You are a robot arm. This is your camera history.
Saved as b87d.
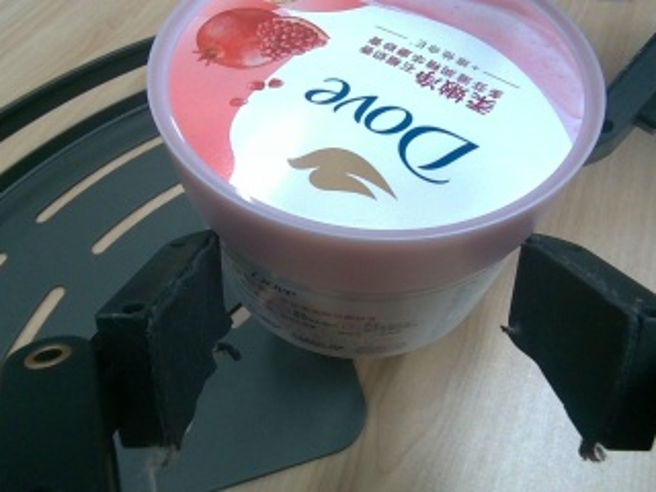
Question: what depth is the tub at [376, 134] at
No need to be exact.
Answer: That's 7 centimetres.

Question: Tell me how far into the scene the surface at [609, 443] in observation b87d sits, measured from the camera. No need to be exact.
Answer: Approximately 7 centimetres.

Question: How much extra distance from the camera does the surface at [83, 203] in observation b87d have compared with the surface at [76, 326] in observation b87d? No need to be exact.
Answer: Roughly 4 centimetres.

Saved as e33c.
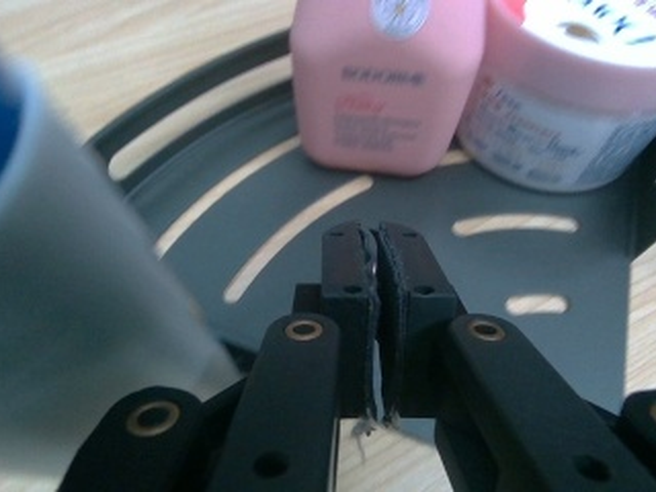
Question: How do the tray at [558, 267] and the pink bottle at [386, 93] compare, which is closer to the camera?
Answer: Going with the pink bottle.

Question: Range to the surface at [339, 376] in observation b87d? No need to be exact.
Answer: It's 18 centimetres away.

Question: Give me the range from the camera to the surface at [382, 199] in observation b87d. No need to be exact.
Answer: The surface at [382, 199] in observation b87d sits about 7 centimetres away.

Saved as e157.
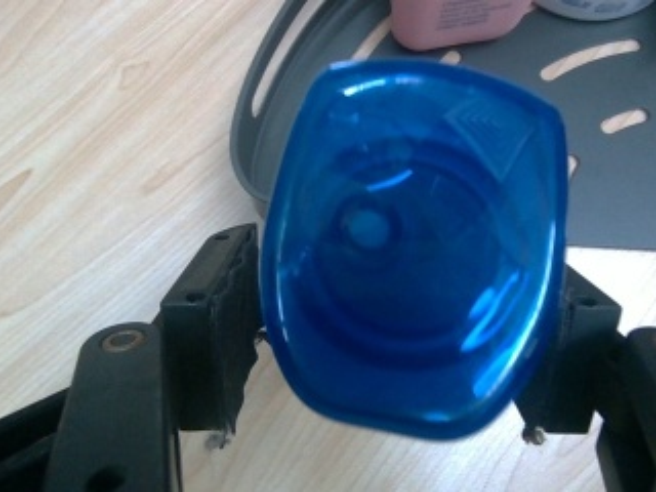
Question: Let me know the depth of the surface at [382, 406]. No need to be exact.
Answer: About 8 centimetres.

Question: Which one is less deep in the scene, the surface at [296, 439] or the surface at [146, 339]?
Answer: That would be the surface at [146, 339].

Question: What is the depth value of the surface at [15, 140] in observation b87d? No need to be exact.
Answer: The camera is 25 centimetres from the surface at [15, 140] in observation b87d.

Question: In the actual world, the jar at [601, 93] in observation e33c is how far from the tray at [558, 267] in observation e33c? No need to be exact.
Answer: 7 centimetres

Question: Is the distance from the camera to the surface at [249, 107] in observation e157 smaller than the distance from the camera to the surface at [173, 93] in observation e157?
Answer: yes

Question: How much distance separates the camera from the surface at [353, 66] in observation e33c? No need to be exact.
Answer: Approximately 16 centimetres.

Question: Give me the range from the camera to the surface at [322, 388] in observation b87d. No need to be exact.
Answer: Roughly 17 centimetres from the viewpoint.

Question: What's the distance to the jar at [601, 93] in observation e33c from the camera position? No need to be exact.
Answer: It's 16 centimetres away.

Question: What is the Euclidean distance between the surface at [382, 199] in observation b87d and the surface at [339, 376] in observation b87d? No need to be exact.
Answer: Estimated: 12 centimetres.

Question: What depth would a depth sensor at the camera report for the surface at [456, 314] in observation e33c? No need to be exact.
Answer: Roughly 8 centimetres.

